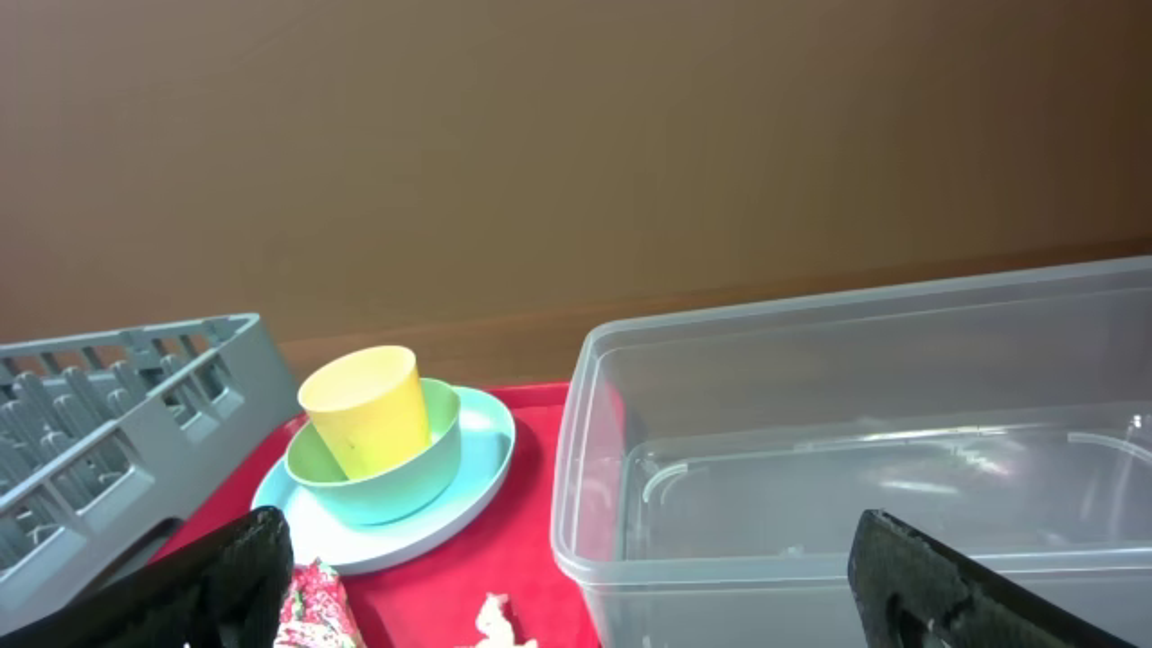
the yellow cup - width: 64mm.
